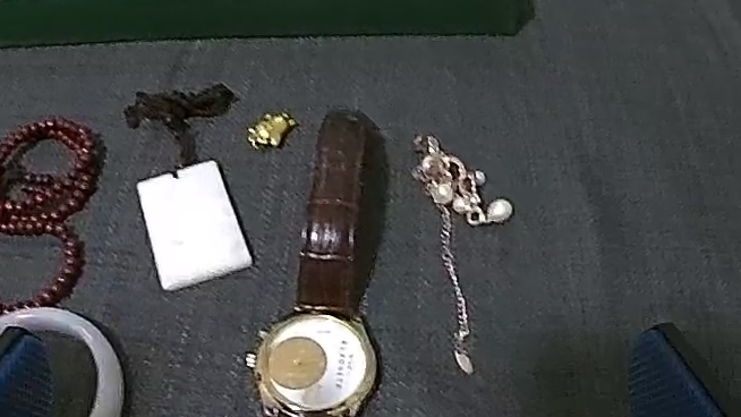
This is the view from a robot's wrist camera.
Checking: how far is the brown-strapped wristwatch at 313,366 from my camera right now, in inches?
8.7 inches.
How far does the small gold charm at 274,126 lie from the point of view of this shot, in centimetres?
30.2 centimetres.
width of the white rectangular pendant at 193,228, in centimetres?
3.5 centimetres.
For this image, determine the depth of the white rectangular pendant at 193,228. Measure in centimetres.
26.5 centimetres.
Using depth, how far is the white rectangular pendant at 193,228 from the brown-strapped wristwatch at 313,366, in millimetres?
77 millimetres.
